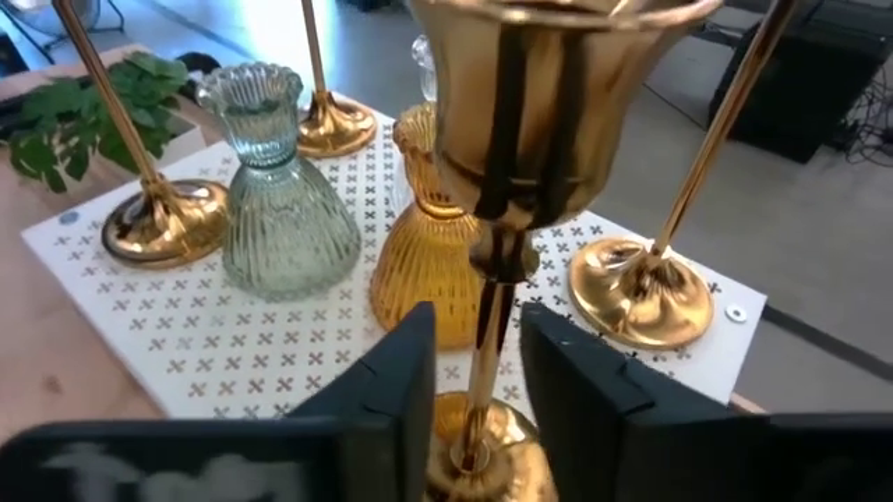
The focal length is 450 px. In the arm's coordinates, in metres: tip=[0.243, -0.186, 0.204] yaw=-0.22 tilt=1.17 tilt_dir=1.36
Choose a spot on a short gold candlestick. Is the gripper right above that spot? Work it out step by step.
Short gold candlestick: at (165, 225)
Going straight down, the gripper lands at: (488, 324)
Offset right in the picture ≈ -0.150 m
Offset up in the picture ≈ 0.105 m
Picture right, in the arm's axes = (cos(yaw), sin(yaw)) = (cos(-0.22), sin(-0.22)) = (0.976, -0.218)
Picture up, in the arm's axes = (-sin(yaw), cos(yaw)) = (0.218, 0.976)
Move = offset right × picture right + offset up × picture up = -0.150 × (0.976, -0.218) + 0.105 × (0.218, 0.976) = (-0.124, 0.135) m
Target = tip + move = (0.243, -0.186) + (-0.124, 0.135) = (0.119, -0.051) m
Distance to move = √((-0.124)² + 0.135²) = 0.183 m
Lined up (within 0.02 m)? 0.183 ≥ 0.02, so no
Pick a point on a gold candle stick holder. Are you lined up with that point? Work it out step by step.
Gold candle stick holder: at (639, 293)
Going straight down, the gripper lands at: (488, 324)
Offset right in the picture ≈ 0.076 m
Offset up in the picture ≈ 0.067 m
Picture right, in the arm's axes = (cos(yaw), sin(yaw)) = (cos(-0.22), sin(-0.22)) = (0.976, -0.218)
Picture up, in the arm's axes = (-sin(yaw), cos(yaw)) = (0.218, 0.976)
Move = offset right × picture right + offset up × picture up = 0.076 × (0.976, -0.218) + 0.067 × (0.218, 0.976) = (0.089, 0.049) m
Target = tip + move = (0.243, -0.186) + (0.089, 0.049) = (0.332, -0.137) m
Distance to move = √(0.089² + 0.049²) = 0.102 m
Lined up (within 0.02 m)? 0.102 ≥ 0.02, so no
